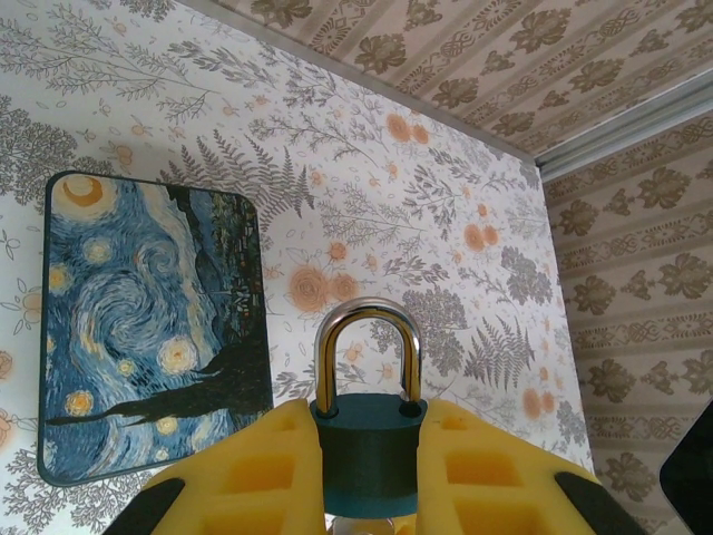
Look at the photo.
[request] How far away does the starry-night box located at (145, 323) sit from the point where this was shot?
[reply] around 26.0 centimetres
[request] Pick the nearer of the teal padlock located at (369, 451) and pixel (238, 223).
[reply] the teal padlock located at (369, 451)
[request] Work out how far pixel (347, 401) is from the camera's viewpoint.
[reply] around 9.6 centimetres
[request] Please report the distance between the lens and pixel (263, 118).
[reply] around 44.6 centimetres
